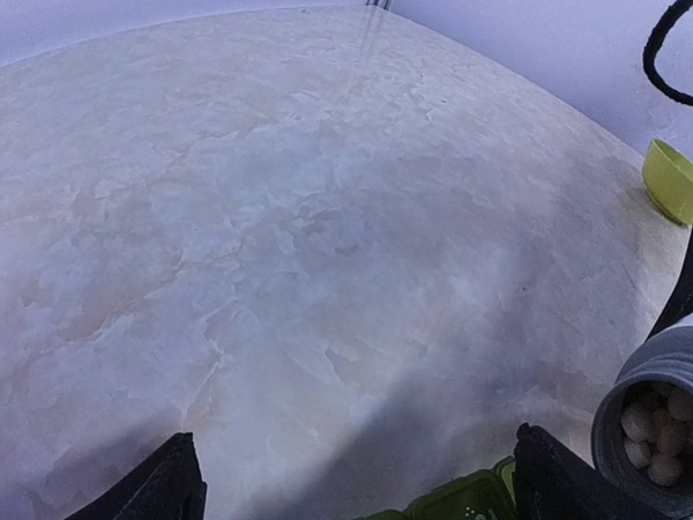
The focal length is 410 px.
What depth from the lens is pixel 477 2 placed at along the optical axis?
1.826 feet

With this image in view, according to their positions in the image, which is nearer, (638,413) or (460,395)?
(638,413)

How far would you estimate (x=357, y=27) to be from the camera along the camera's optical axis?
450 mm

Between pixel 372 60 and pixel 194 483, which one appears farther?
pixel 372 60

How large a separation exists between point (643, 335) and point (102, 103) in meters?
0.359

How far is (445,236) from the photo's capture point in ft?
0.669

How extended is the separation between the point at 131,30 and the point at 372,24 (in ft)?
1.014

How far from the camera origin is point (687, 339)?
0.247 feet

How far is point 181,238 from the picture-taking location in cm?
15.9

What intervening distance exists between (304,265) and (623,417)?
0.129 m

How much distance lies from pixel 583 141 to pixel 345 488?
0.434 metres

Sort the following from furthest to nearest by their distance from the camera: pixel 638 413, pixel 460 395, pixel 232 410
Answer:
pixel 460 395 > pixel 232 410 > pixel 638 413

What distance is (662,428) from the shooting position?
0.285ft

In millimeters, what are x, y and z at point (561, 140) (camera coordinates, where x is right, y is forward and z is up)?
(220, 366, 122)

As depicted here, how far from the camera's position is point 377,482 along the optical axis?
0.113m

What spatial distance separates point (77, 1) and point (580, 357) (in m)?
0.472

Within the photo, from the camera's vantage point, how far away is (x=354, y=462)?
11.7 cm

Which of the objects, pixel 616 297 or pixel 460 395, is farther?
pixel 616 297

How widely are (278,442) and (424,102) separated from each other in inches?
11.51

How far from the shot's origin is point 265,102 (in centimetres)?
25.3

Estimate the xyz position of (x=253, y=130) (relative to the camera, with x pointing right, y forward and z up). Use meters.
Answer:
(-0.054, 0.227, 0.076)

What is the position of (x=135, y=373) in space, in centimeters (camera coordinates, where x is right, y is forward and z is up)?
(-6.8, 11.7, -3.7)

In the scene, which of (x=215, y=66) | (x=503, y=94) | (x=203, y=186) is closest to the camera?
(x=203, y=186)
